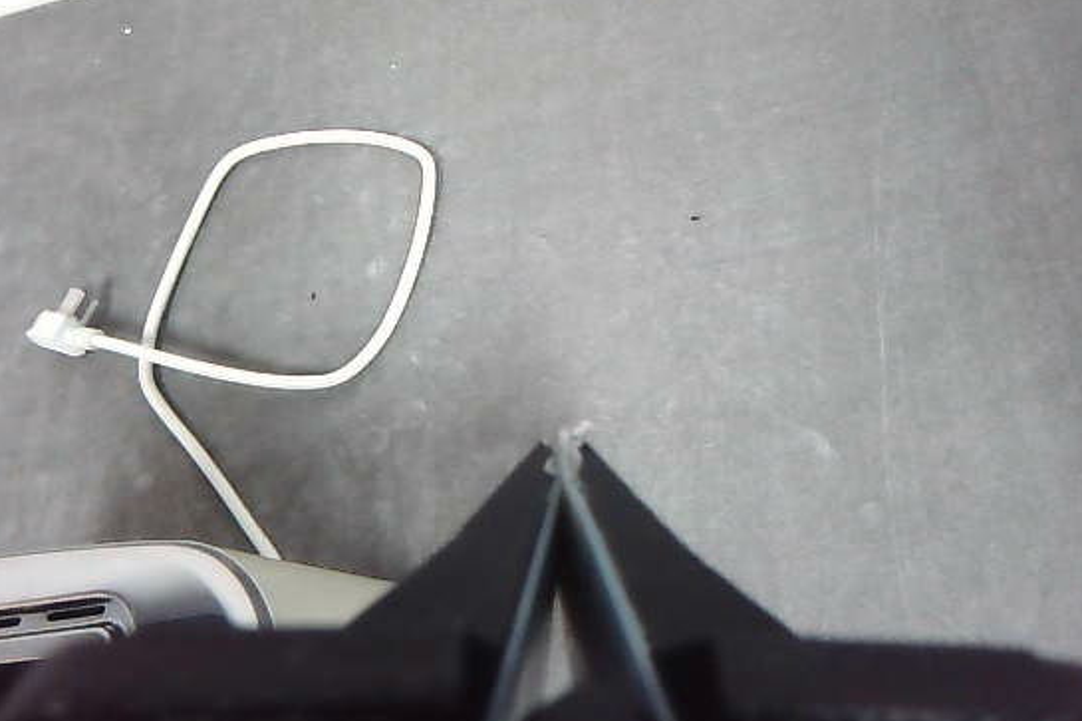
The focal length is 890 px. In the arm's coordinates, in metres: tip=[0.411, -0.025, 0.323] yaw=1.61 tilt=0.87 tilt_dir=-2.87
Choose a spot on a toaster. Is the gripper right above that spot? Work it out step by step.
Toaster: at (114, 604)
Spot straight below the gripper: (749, 645)
Gap right in the picture: about -0.178 m
Gap up in the picture: about -0.001 m
Picture right, in the arm's axes = (cos(yaw), sin(yaw)) = (cos(1.61), sin(1.61)) = (-0.039, 0.999)
Picture up, in the arm's axes = (-sin(yaw), cos(yaw)) = (-0.999, -0.039)
Move = gap right * picture right + gap up * picture up = -0.178 * (-0.039, 0.999) + (-0.001) * (-0.999, -0.039) = (0.008, -0.178) m
Goal = tip + move = (0.411, -0.025) + (0.008, -0.178) = (0.419, -0.203) m
Distance to move = sqrt(0.008^2 + (-0.178)^2) = 0.178 m
Lined up (within 0.02 m)? 0.178 >= 0.02, so no
